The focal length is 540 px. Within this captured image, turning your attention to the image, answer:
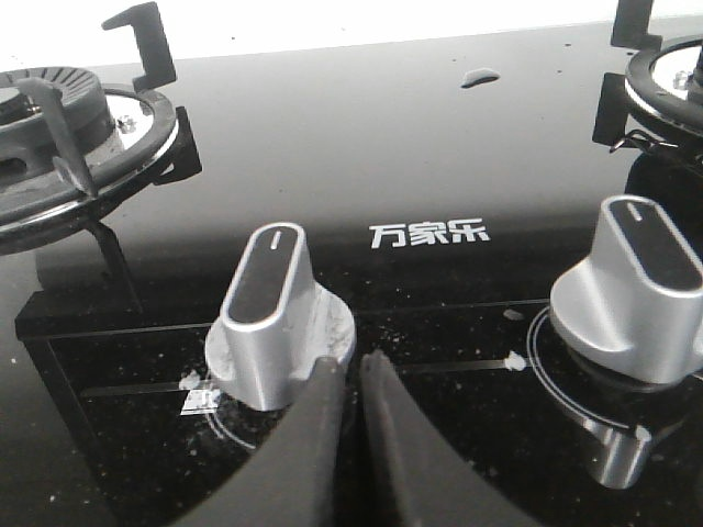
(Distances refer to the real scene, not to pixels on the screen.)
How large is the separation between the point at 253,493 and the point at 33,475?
117mm

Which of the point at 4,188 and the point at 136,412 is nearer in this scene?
the point at 136,412

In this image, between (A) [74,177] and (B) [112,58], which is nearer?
(A) [74,177]

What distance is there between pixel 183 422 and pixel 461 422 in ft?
0.260

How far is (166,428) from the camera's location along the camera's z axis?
15.7 centimetres

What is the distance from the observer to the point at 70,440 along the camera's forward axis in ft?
0.517

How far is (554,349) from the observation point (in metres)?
0.165

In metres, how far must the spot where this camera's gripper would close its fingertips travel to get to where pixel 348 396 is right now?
0.016

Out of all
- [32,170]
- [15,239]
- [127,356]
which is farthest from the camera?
[32,170]

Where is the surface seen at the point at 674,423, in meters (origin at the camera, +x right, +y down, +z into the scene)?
(0.084, 0.047, 0.141)

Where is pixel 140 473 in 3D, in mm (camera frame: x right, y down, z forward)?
(-57, 62, 146)

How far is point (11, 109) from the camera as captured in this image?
293 mm

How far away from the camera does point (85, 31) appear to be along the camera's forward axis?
534mm

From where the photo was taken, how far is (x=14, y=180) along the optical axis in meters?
0.276

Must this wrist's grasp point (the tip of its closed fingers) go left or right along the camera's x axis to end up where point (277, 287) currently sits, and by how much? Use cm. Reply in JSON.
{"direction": "left", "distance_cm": 1.9}

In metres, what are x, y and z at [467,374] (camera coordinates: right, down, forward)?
(0.034, 0.040, 0.162)

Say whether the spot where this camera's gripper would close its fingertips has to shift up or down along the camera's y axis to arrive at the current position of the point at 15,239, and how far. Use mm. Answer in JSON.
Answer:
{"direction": "up", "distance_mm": 34}

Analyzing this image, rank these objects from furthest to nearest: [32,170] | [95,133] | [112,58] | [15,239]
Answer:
1. [112,58]
2. [95,133]
3. [32,170]
4. [15,239]

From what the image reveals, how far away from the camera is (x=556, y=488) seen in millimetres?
131

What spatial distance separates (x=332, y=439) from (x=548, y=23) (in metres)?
0.540

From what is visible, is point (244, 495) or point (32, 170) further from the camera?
point (32, 170)

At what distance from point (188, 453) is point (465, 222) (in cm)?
14.0

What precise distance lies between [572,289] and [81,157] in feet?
0.724

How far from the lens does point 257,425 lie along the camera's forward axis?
15.3cm

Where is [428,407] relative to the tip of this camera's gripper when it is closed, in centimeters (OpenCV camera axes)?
(2.2, 1.4, 3.7)

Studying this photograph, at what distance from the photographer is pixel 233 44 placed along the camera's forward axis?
21.53 inches

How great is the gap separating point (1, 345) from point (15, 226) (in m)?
0.079
